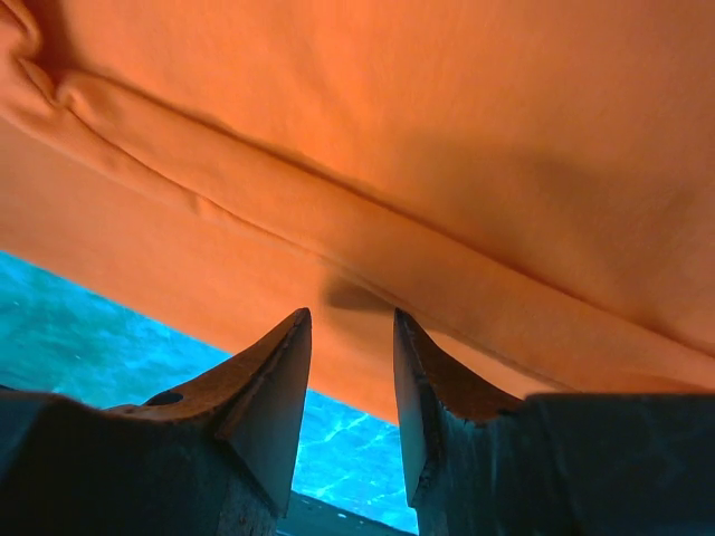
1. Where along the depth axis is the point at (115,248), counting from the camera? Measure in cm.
17.8 cm
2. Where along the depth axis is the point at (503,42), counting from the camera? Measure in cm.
9.6 cm
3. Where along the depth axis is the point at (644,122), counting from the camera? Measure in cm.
9.8 cm
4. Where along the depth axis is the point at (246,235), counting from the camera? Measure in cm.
14.8 cm
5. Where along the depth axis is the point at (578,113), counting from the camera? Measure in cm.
10.0 cm
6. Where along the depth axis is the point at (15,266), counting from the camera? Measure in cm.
21.4 cm
